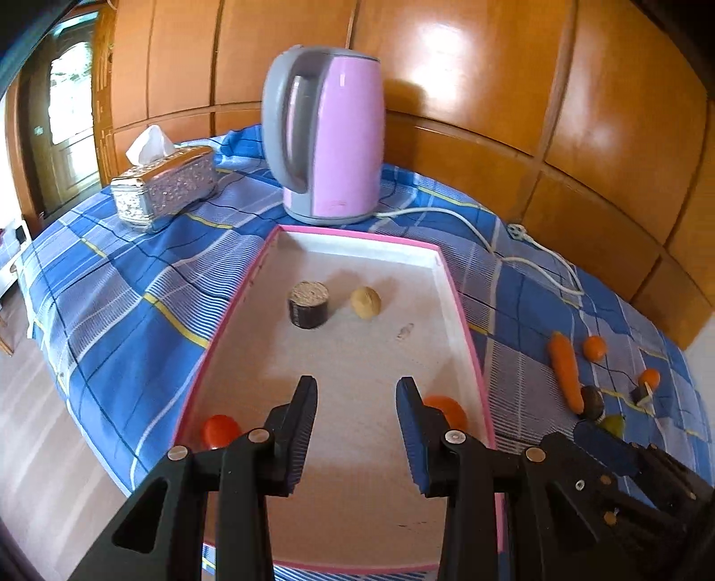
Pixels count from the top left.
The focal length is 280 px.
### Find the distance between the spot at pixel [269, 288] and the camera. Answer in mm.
250 millimeters from the camera.

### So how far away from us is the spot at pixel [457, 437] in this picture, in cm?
About 7.5 centimeters from the camera.

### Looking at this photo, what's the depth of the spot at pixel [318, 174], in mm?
Its depth is about 304 millimeters.

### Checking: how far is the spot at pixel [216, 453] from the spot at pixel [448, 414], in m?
Around 0.128 meters.

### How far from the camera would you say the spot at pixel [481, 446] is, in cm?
About 7.0 centimeters.

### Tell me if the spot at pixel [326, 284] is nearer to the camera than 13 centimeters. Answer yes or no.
No

